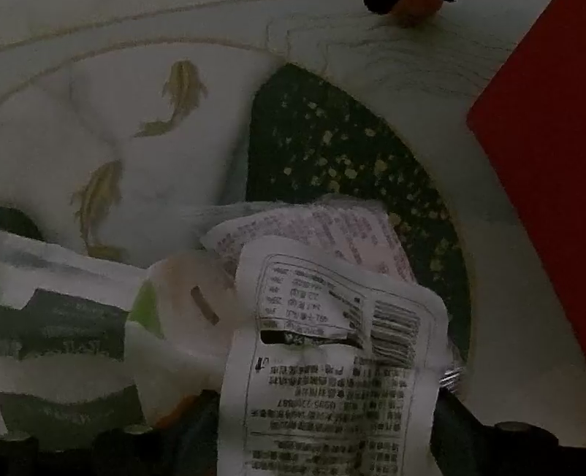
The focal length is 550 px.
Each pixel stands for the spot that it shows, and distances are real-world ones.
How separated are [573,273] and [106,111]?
233 mm

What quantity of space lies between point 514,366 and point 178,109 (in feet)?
0.645

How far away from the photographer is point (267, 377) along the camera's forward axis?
0.125 meters

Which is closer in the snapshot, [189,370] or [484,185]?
[189,370]

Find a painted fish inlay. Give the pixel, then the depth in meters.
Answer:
[178, 99], 0.252 meters

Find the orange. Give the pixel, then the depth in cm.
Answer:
(416, 4), 30.5 cm

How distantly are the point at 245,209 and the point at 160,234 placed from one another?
0.125ft

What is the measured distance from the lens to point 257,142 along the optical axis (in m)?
0.251

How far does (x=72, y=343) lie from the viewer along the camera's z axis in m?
0.140

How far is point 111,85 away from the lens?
0.812 feet

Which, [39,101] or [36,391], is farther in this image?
[39,101]

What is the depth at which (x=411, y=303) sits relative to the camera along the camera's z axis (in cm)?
13.9

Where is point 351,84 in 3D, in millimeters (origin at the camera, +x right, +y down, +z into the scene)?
(30, -82, 284)

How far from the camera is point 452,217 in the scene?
260mm

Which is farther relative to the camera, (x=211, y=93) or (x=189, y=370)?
(x=211, y=93)

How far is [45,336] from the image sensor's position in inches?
5.47

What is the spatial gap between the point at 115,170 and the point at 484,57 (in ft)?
0.782

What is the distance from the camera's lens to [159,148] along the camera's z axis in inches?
9.37

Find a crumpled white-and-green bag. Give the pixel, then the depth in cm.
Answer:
[39, 340], 13.8 cm

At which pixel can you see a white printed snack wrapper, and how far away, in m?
(332,406), 0.126 m

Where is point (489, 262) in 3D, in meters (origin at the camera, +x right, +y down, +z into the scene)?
(0.095, 0.011, 0.253)
